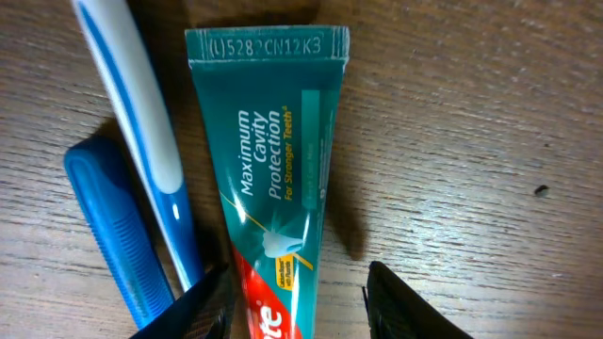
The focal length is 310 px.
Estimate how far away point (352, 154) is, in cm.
8.3
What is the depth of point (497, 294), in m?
0.111
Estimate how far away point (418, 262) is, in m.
0.103
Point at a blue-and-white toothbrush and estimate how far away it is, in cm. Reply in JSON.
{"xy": [105, 19], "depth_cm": 5.7}
